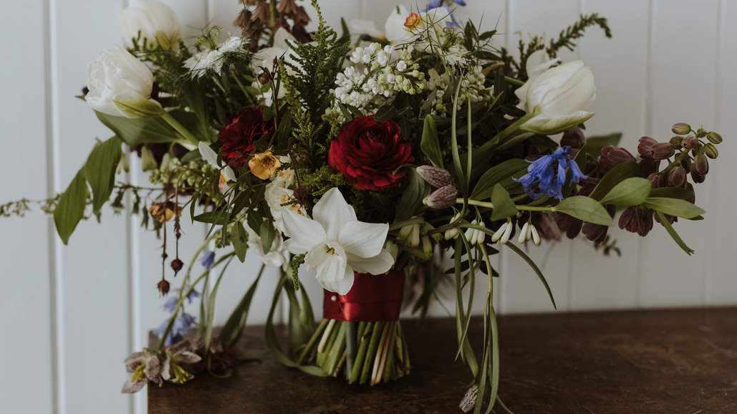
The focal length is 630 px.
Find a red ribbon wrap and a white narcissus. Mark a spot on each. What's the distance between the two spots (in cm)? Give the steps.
Red ribbon wrap: at (367, 299), depth ≈ 52.7 cm
White narcissus: at (337, 243), depth ≈ 46.3 cm
Gap across the image ≈ 6.1 cm
Depth gap = 52.7 − 46.3 = 6.4 cm
Distance = √(gap across the image² + depth gap²) = √(6.1² + 6.4²) = 8.8 cm
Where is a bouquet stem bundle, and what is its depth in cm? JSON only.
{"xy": [360, 350], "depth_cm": 55.6}
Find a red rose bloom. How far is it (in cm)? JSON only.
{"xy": [370, 153], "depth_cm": 43.7}
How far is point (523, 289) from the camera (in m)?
0.735
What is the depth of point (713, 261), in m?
0.765
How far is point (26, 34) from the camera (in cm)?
65.6
